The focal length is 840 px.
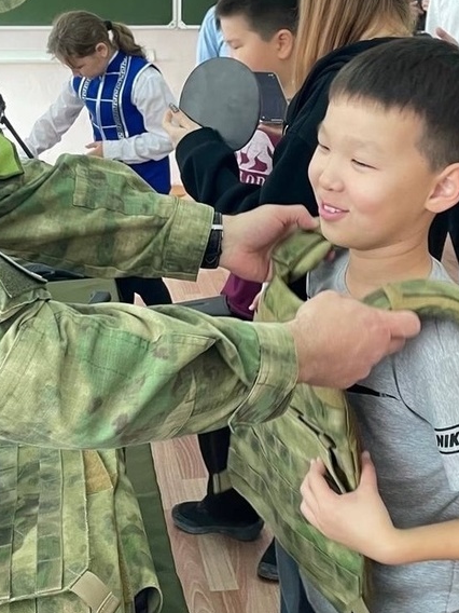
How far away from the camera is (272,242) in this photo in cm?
116

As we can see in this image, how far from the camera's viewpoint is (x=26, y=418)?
711 millimetres

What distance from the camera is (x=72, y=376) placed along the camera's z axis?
72 cm

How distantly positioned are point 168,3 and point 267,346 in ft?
14.8

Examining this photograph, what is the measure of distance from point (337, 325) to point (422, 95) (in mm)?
275

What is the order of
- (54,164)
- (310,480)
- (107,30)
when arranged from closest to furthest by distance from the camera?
1. (310,480)
2. (54,164)
3. (107,30)

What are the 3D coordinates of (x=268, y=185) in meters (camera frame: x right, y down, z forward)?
(0.06, -0.19, 1.30)

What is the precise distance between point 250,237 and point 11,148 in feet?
1.26

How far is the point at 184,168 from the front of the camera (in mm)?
1483

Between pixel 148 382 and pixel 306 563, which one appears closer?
pixel 148 382

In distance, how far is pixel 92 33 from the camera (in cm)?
286

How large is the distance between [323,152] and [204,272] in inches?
136

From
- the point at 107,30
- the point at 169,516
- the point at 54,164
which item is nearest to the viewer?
the point at 54,164

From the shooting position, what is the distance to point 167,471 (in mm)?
2573

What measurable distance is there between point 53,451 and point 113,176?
42 centimetres

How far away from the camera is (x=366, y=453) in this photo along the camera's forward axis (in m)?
0.87

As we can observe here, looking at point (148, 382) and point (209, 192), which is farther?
point (209, 192)

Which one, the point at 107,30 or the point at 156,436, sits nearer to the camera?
the point at 156,436

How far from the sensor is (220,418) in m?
0.77

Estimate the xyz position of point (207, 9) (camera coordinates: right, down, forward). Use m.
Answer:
(-0.13, -1.72, 4.86)

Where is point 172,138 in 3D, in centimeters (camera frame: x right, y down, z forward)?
(-10, -31, 154)

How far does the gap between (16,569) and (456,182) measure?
25.2 inches

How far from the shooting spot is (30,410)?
709mm
